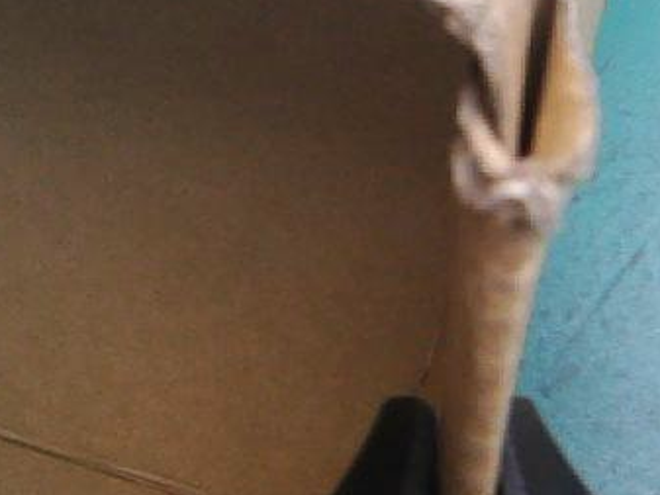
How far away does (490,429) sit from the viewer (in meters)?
0.090

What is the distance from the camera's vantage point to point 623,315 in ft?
0.857

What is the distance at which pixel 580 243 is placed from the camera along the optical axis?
273 millimetres

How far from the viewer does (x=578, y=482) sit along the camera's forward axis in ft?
0.310

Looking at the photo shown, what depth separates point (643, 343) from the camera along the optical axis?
25.7 centimetres

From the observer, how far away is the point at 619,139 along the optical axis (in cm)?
28.6

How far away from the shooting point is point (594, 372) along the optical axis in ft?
0.838

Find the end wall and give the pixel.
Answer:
(476, 359)
